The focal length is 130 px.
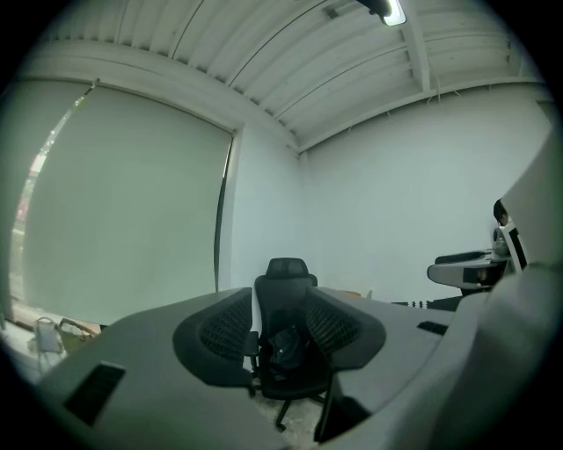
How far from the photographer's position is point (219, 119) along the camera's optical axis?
1.268 m

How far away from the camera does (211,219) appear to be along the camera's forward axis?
123.1 centimetres

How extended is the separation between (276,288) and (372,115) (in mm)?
2487

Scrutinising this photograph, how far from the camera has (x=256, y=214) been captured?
1297 millimetres

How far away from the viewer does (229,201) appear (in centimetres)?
121.4

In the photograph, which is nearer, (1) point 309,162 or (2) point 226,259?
(2) point 226,259

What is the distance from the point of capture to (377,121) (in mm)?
1407

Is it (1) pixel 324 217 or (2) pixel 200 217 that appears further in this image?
(1) pixel 324 217

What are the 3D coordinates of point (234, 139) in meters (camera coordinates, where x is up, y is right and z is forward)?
(1.078, -0.606, 1.466)

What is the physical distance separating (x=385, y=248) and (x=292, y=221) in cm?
116.7

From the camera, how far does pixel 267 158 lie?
158.5 centimetres

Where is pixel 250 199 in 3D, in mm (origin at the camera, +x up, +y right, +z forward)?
(237, -314, 1274)

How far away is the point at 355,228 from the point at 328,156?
1211 millimetres

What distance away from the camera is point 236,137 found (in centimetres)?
143.7

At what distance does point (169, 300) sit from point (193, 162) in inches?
51.37

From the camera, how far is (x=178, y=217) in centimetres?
99.7

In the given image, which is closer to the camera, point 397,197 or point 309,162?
point 397,197

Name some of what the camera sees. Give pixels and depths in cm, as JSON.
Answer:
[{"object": "dark bag", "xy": [287, 346], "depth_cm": 71.7}]
